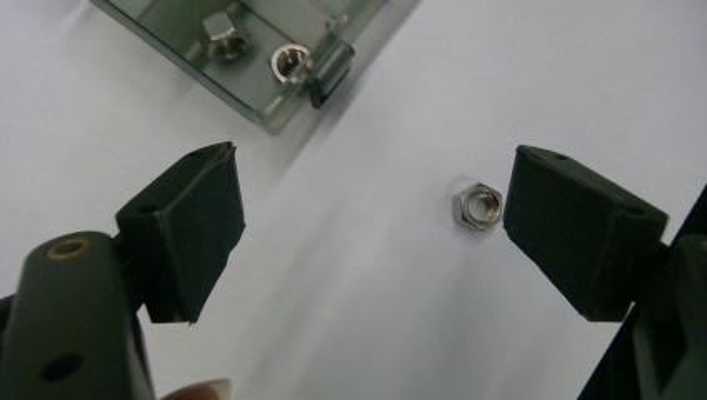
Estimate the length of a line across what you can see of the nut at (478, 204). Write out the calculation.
Real size ≈ 2.1 cm
Opposite edges: (467, 228), (487, 187)
Size in the image = √((487 − 467)² + (228 − 187)²) = 46 px
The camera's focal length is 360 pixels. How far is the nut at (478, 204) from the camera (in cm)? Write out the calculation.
Distance = focal length × real size / size in the image = 360 × 2.1 / 46 = 16.4 cm
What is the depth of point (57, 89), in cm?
18.1
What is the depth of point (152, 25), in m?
0.152
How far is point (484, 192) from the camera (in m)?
0.171
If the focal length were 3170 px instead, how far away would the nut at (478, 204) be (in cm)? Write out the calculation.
Distance = focal length × real size / size in the image = 3170 × 2.1 / 46 = 144.7 cm
